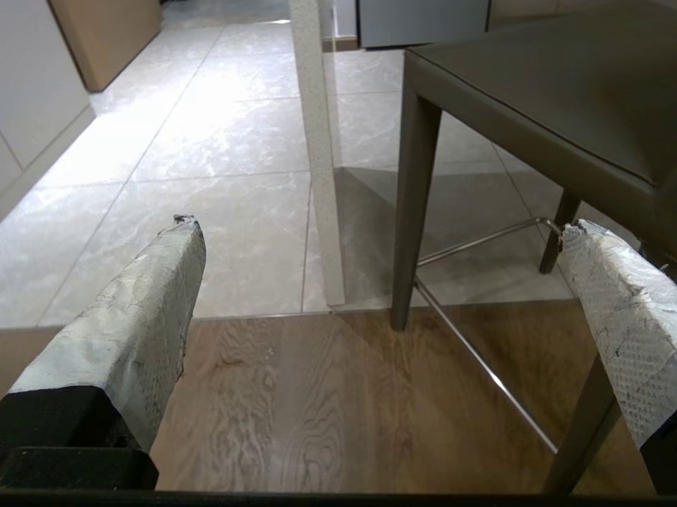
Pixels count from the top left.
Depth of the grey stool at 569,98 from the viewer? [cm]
43.9 centimetres
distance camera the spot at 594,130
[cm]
39.3 centimetres
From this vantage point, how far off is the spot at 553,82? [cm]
46.7 centimetres
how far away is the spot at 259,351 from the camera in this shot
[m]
0.909 metres
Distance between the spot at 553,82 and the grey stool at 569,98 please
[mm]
39 millimetres
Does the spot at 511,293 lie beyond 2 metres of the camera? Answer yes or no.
no
